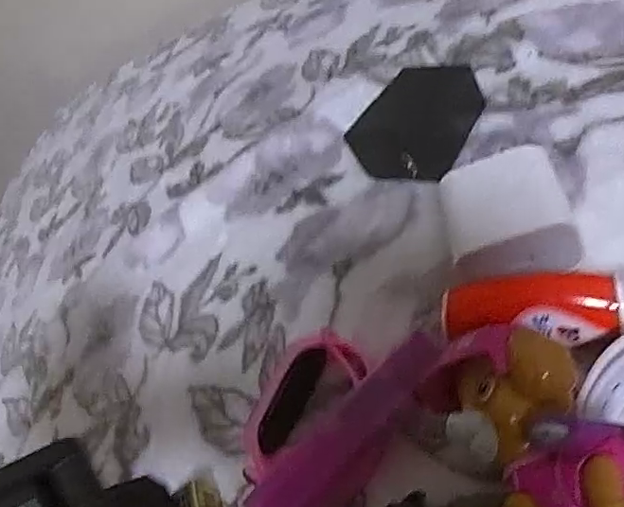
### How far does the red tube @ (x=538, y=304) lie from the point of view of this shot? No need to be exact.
Around 0.16 m

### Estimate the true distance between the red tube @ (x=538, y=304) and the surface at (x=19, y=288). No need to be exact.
Around 0.45 m

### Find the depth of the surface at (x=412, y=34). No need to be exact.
Around 0.34 m

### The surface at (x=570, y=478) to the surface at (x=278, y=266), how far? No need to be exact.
Around 0.18 m

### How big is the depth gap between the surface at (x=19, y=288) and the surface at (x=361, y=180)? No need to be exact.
Around 0.20 m

